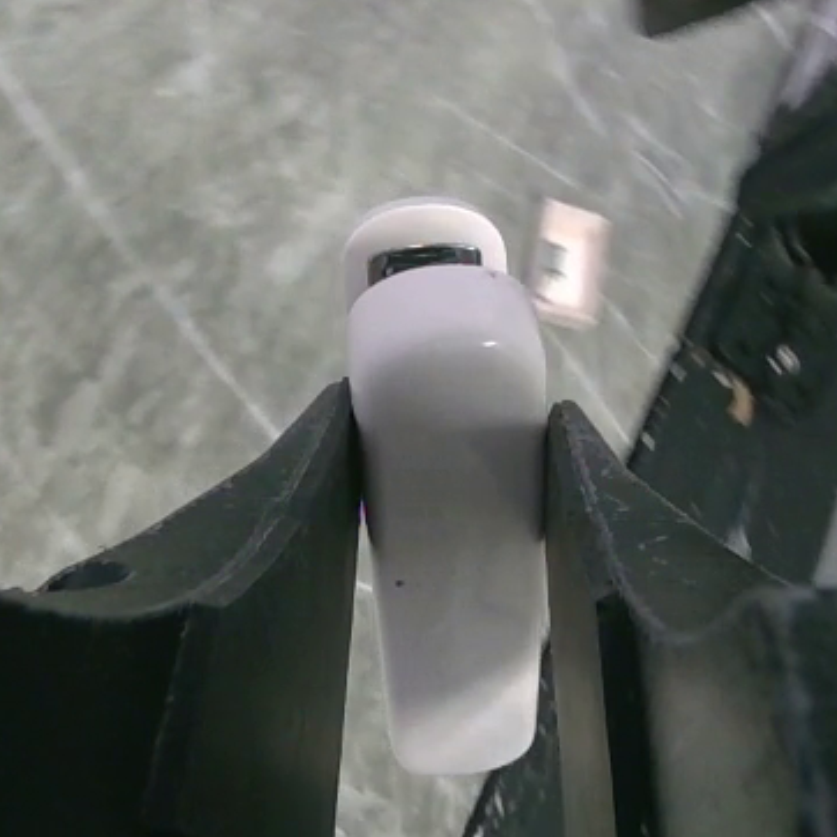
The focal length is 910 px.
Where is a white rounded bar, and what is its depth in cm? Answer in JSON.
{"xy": [445, 514], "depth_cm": 13.4}
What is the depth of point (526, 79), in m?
0.436
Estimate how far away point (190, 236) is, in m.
0.354
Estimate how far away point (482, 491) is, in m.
0.133
